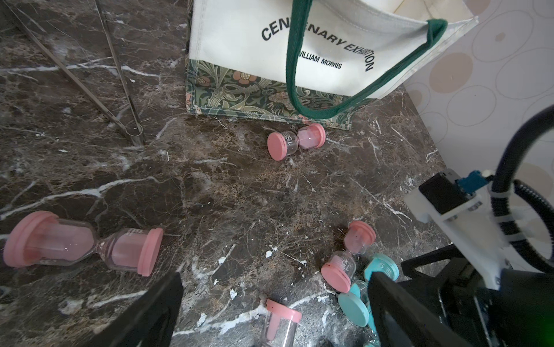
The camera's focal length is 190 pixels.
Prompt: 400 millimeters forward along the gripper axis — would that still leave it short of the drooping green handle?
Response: No

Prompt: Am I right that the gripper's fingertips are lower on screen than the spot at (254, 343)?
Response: No.

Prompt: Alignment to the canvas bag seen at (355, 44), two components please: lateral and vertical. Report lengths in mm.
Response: 96 millimeters to the right and 111 millimeters up to line up with the canvas bag.

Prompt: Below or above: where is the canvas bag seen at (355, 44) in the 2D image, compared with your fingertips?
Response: The canvas bag seen at (355, 44) appears above the fingertips in the 2D image.

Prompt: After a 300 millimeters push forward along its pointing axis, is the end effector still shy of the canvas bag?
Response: No

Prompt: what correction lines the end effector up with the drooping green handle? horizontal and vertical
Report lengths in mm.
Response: Move the gripper 174 millimeters to the right and 123 millimeters up.

